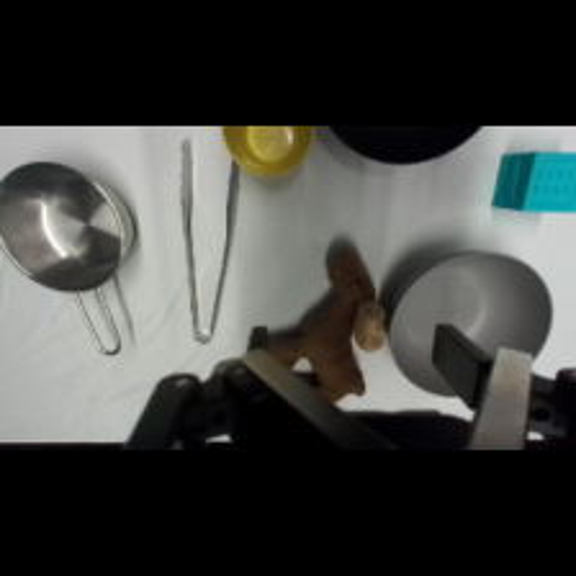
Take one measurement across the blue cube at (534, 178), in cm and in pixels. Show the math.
Physical span ≈ 5.3 cm
Edges: (534, 155), (534, 212)
Apparent span = 212 − 155 = 57 px
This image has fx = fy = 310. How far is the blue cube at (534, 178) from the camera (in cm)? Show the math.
Depth = focal length × physical span / apparent span = 310 × 5.3 / 57 = 28.8 cm
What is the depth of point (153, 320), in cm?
40.5
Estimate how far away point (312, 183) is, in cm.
34.9
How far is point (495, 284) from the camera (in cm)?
36.5
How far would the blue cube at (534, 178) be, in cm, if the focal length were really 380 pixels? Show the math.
Depth = focal length × physical span / apparent span = 380 × 5.3 / 57 = 35.3 cm
